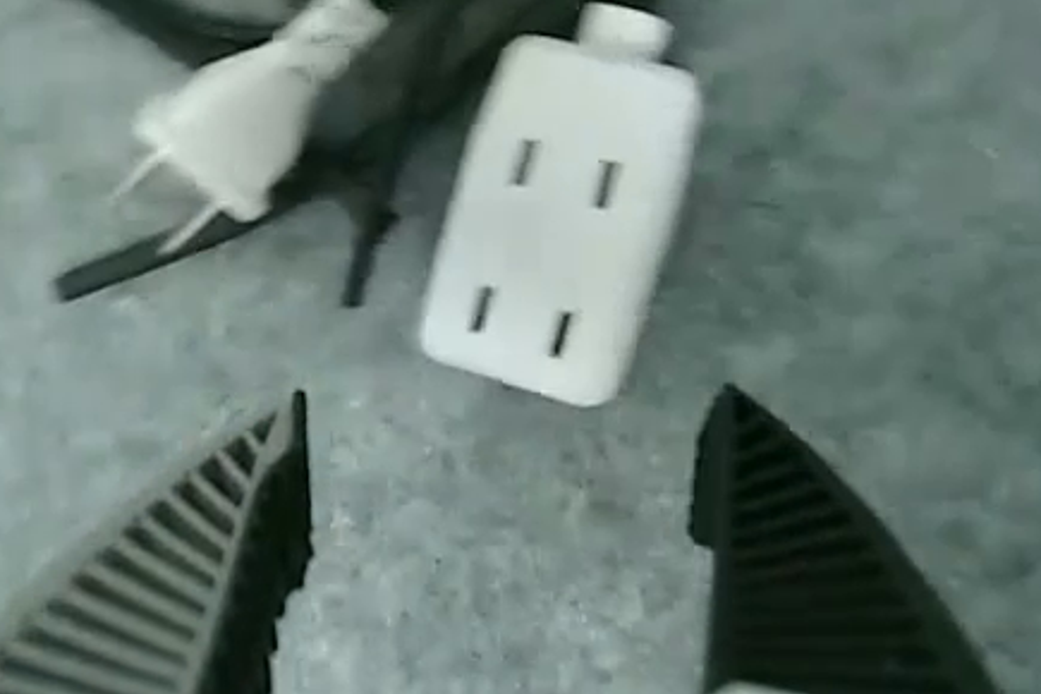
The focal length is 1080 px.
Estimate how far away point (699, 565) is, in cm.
17.2
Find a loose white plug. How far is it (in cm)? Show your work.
Position in the image: (238, 120)
Endpoints: (221, 57), (291, 166)
Apparent size = √((291 − 221)² + (166 − 57)²) = 130 px
Physical size ≈ 2.0 cm
Distance from the camera = focal length × physical size / apparent size = 1080 × 2.0 / 130 = 16.6 cm
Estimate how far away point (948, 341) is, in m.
0.158
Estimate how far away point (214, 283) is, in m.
0.197
